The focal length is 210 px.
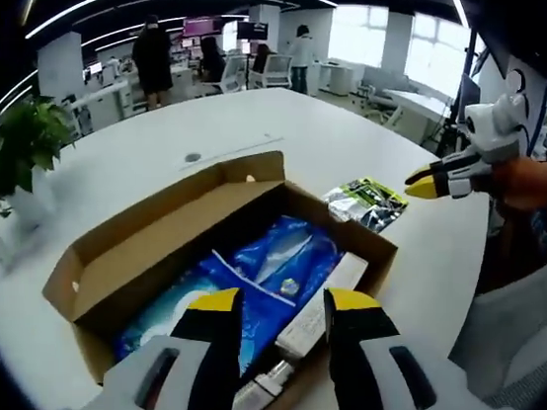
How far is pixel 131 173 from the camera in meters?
0.405

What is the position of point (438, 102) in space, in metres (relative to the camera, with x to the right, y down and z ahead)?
(2.658, -1.653, 2.270)

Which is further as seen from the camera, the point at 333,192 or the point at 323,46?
the point at 323,46

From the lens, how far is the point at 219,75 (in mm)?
2182

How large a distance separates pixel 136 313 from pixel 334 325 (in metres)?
0.191

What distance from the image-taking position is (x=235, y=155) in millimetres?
462

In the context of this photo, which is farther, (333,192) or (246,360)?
(333,192)

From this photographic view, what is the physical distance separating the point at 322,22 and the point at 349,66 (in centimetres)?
175.4

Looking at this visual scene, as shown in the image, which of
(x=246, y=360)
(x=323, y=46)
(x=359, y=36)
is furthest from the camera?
(x=323, y=46)

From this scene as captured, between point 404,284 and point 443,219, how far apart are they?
0.695ft

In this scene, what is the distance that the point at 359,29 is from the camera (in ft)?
11.074

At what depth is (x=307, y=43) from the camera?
270.9 cm

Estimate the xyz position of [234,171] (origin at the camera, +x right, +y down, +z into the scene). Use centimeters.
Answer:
(-6.3, -5.4, 33.2)

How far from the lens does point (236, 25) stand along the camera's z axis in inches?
101.64

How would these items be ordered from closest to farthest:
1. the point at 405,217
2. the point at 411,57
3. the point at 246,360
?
the point at 246,360
the point at 405,217
the point at 411,57

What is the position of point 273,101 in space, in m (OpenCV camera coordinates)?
(-0.006, -0.451, 0.832)

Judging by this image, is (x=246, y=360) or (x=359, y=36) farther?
(x=359, y=36)

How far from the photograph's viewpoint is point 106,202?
0.331 meters

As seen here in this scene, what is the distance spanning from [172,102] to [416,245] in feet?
9.827

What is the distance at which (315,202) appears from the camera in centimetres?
22.8

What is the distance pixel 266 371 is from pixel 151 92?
283.4cm

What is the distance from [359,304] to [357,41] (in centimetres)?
568.0

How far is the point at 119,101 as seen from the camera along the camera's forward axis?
2079 millimetres
